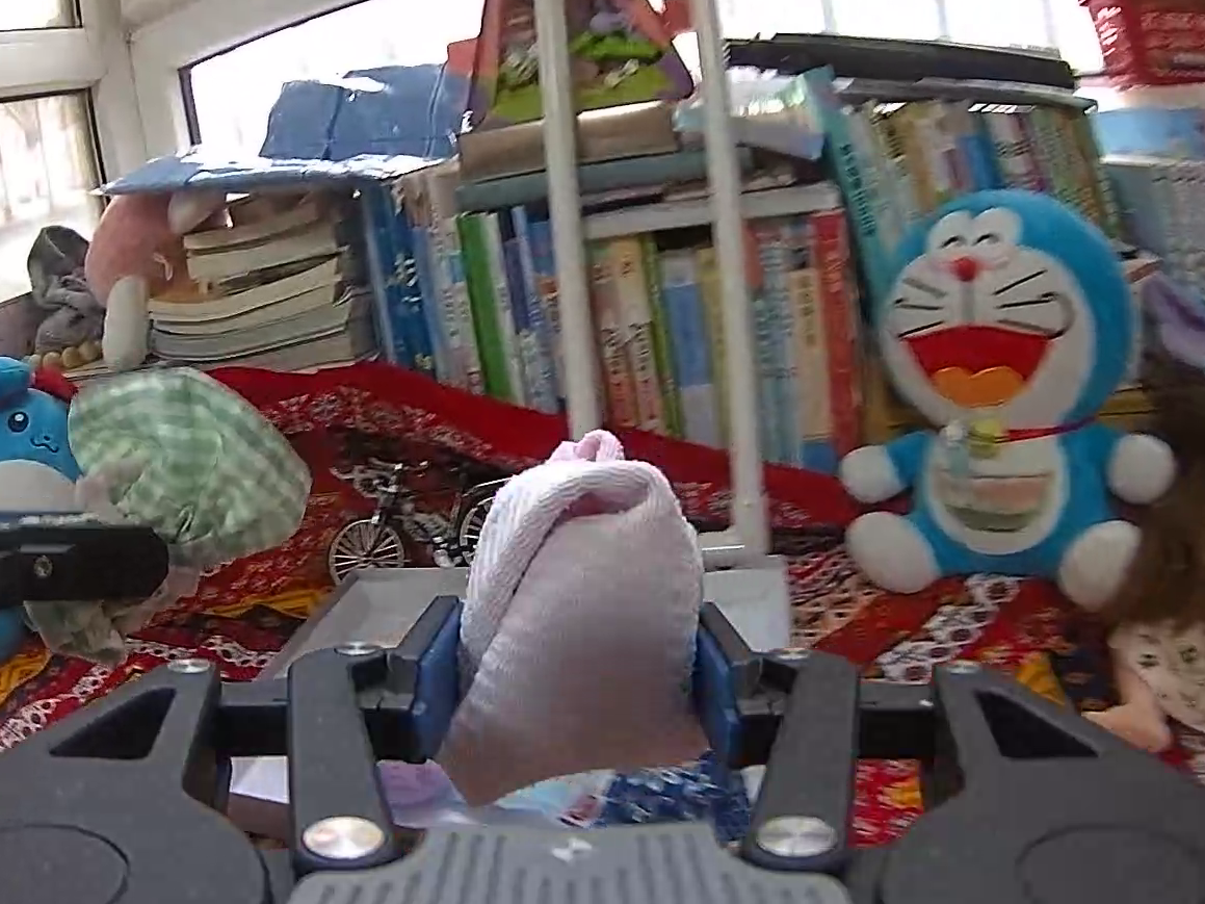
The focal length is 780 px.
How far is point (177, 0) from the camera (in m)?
0.704
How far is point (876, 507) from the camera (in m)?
0.498
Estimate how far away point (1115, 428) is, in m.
0.371
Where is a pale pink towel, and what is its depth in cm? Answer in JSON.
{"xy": [584, 585], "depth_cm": 11.6}
